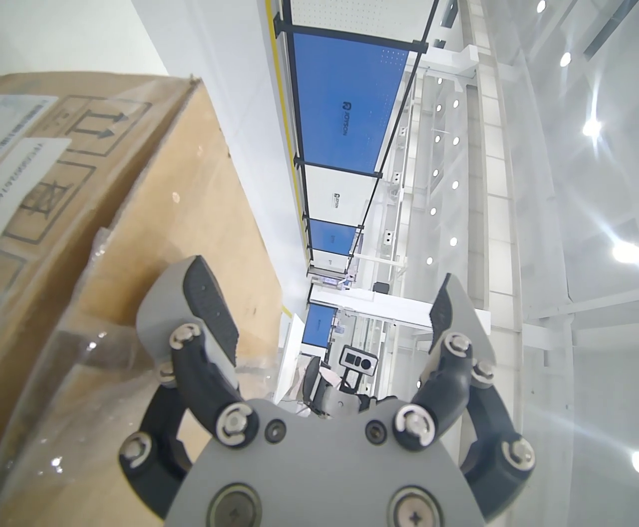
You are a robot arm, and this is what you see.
The cardboard at x=151, y=200 to pixel x=376, y=252, how far? Reply in plain English.
It comes to 703 centimetres.

How far does the camera sit from pixel x=326, y=19? Reply in plain English.
Roughly 164 centimetres from the viewpoint.

So how far is pixel x=119, y=81 from pixel x=514, y=212? Reply in plain English.
Just about 644 centimetres.

Out of pixel x=514, y=212 and the cardboard at x=151, y=200, which is closer in? Reply in plain English.
That's the cardboard at x=151, y=200.

From this vantage point, how far off is pixel x=415, y=355? Reply in plain English.
About 657 centimetres.

